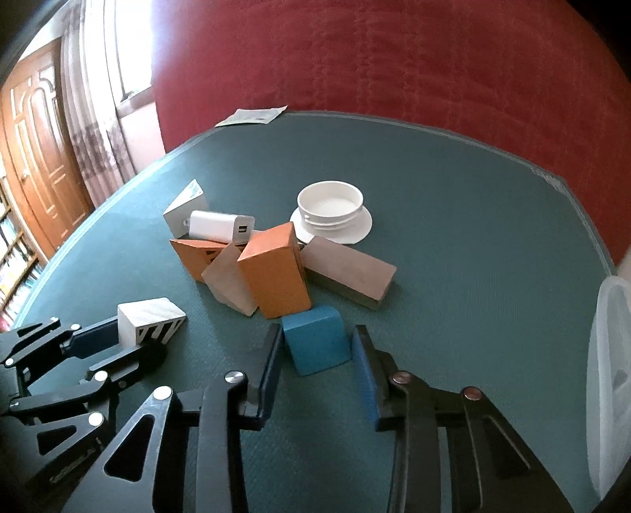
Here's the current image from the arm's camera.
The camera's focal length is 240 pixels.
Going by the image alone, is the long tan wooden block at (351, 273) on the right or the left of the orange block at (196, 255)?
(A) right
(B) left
(A) right
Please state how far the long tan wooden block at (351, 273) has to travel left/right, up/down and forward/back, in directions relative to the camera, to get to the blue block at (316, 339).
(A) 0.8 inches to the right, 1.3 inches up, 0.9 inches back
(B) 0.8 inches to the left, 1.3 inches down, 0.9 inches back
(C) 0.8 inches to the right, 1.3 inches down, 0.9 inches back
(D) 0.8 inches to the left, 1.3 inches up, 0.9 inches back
(B) 0.8 inches to the left, 1.3 inches down, 0.9 inches back
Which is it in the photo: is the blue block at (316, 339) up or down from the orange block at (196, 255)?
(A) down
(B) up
(A) down
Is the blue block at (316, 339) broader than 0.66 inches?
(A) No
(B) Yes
(B) Yes
